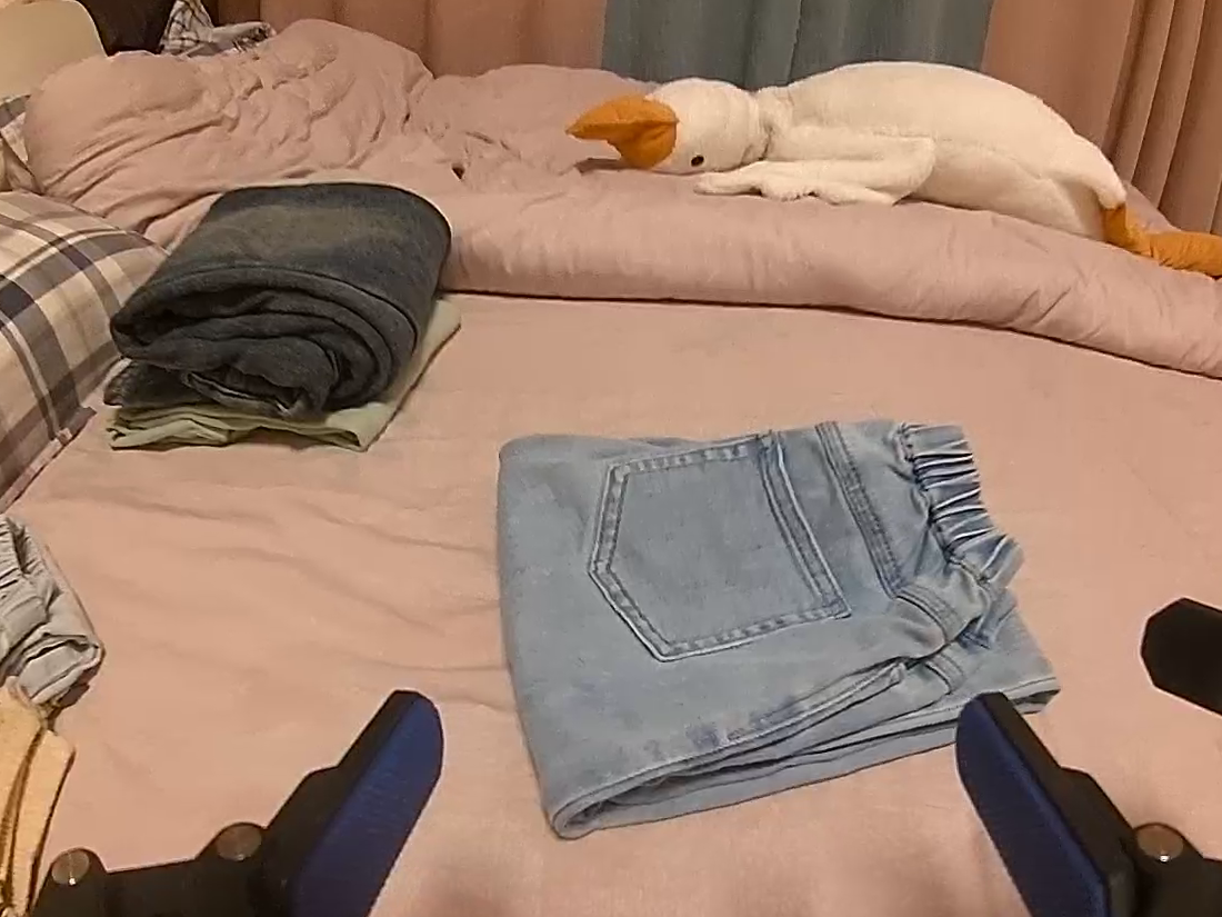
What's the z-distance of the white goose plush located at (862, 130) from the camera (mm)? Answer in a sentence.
From the viewpoint of this photo, the white goose plush located at (862, 130) is 658 mm away.
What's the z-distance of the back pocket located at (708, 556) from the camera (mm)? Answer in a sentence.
From the viewpoint of this photo, the back pocket located at (708, 556) is 291 mm away.
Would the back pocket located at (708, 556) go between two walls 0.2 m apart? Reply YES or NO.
YES
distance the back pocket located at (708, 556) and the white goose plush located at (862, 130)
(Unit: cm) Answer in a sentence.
The distance separating the back pocket located at (708, 556) and the white goose plush located at (862, 130) is roughly 59.9 cm.
